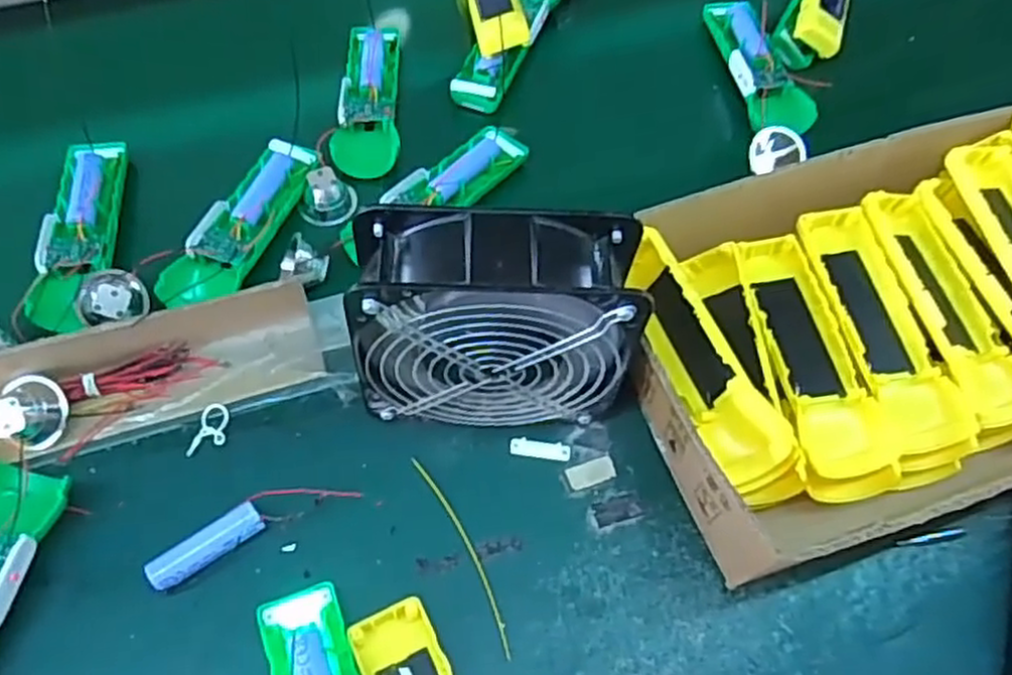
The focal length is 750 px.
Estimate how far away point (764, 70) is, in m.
0.630
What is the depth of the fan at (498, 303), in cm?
42.6
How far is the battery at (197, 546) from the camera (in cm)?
42.7
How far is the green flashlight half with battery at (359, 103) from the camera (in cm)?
61.2
